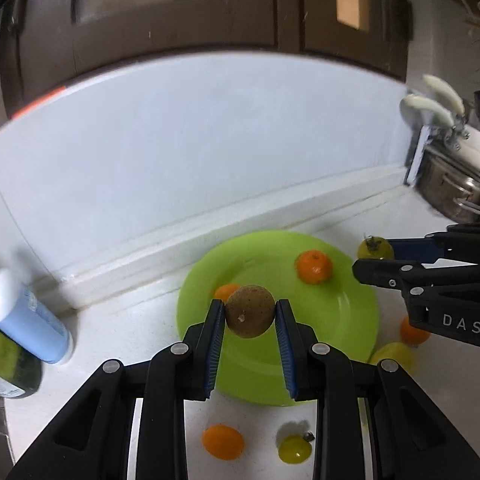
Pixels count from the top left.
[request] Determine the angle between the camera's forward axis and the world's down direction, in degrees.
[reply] about 48 degrees
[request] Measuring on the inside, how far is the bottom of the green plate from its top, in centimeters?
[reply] about 1.6 cm
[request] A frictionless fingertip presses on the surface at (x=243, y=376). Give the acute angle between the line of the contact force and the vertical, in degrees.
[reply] about 18 degrees
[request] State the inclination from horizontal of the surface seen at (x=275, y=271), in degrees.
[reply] about 3 degrees
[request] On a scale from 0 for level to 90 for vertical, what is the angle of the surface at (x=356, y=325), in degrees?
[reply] about 18 degrees
